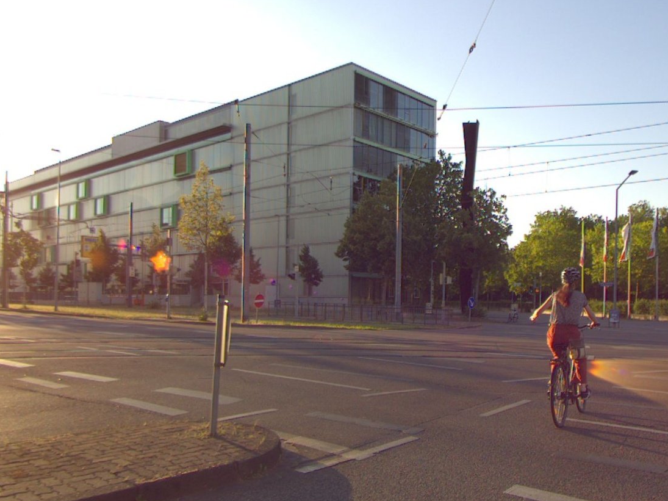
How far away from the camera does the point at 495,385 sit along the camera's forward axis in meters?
8.38

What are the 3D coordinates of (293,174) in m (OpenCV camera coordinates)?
(-4.77, -8.62, 72.99)

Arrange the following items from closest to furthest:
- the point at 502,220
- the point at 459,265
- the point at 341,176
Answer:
1. the point at 502,220
2. the point at 459,265
3. the point at 341,176

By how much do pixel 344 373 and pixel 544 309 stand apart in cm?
354

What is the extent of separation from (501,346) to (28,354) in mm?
9477

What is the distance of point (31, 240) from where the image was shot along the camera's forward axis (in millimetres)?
44703

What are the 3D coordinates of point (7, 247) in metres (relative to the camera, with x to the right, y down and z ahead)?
(-23.55, -0.15, 44.82)

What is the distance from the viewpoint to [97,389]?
7789mm

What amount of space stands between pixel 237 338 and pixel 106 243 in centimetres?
4860

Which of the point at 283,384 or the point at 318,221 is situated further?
the point at 318,221

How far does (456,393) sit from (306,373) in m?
2.58

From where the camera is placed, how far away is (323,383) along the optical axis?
8.12 meters

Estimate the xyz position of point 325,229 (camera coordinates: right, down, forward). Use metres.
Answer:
(-0.86, -2.24, 68.64)

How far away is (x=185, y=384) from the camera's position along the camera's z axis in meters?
8.28

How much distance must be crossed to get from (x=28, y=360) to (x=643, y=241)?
69284 mm

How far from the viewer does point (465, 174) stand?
192 feet

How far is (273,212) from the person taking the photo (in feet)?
247

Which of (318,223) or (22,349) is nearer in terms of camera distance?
(22,349)

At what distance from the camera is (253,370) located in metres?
9.40

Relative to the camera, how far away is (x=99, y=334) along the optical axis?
15898 mm

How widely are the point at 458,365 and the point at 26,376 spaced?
674 cm

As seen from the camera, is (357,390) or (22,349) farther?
(22,349)

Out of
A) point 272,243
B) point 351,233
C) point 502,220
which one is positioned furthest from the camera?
point 272,243
